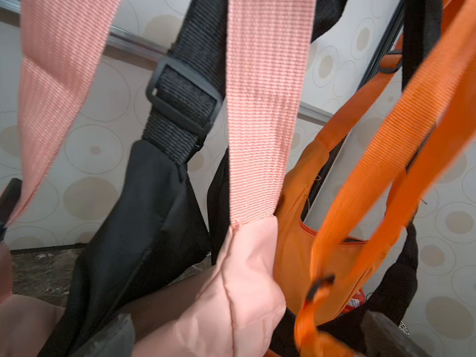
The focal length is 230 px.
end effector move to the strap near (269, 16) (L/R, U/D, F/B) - 9 millimeters to the right, then 106 millimeters up, then 49 millimeters forward
